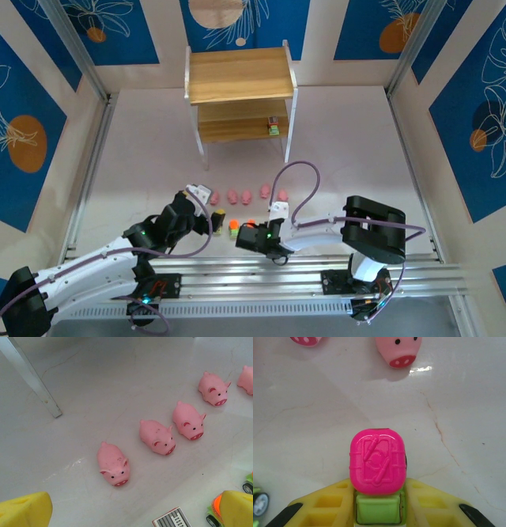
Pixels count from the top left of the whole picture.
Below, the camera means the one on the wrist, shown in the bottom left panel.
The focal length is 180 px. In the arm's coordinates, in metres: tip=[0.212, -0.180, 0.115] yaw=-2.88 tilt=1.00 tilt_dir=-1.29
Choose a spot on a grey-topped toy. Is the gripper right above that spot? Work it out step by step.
Grey-topped toy: pixel (176, 526)
Where the gripper would land: (139, 520)
Error right in the image: about 0.031 m
Error up in the image: about -0.008 m
Image right, in the arm's axes = (cos(yaw), sin(yaw)) = (cos(-2.88), sin(-2.88)) = (-0.966, -0.259)
Image up, in the arm's axes = (-sin(yaw), cos(yaw)) = (0.259, -0.966)
Move = error right * image right + error up * image up = 0.031 * (-0.966, -0.259) + (-0.008) * (0.259, -0.966) = (-0.032, 0.000) m
New position = tip + move = (0.212, -0.180) + (-0.032, 0.000) = (0.180, -0.180) m
Distance to move = sqrt((-0.032)^2 + 0.000^2) = 0.032 m
Lined up (within 0.02 m)? 0.032 >= 0.02, so no
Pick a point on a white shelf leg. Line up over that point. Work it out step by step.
White shelf leg: pixel (28, 374)
Where the gripper would land: (139, 520)
Error right in the image: about -0.115 m
Error up in the image: about 0.135 m
Image right, in the arm's axes = (cos(yaw), sin(yaw)) = (cos(-2.88), sin(-2.88)) = (-0.966, -0.259)
Image up, in the arm's axes = (-sin(yaw), cos(yaw)) = (0.259, -0.966)
Move = error right * image right + error up * image up = -0.115 * (-0.966, -0.259) + 0.135 * (0.259, -0.966) = (0.146, -0.101) m
New position = tip + move = (0.212, -0.180) + (0.146, -0.101) = (0.358, -0.281) m
Distance to move = sqrt(0.146^2 + (-0.101)^2) = 0.178 m
Lined up before the move (within 0.02 m)? 0.178 >= 0.02, so no
